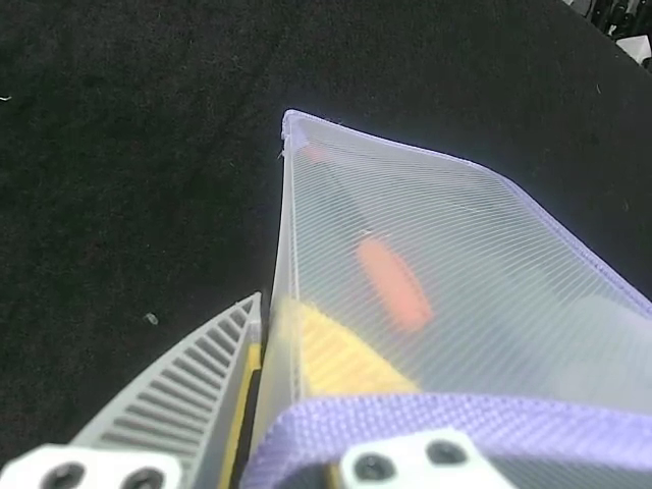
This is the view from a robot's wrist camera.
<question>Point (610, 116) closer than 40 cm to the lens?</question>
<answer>yes</answer>
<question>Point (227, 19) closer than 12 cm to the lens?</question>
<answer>no</answer>
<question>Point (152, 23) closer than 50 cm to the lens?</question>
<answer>yes</answer>
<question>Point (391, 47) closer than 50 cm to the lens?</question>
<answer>yes</answer>
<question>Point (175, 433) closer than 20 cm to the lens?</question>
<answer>yes</answer>
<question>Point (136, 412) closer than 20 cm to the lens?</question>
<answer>yes</answer>
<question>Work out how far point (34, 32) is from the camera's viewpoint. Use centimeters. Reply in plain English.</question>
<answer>The depth is 21.9 cm.</answer>
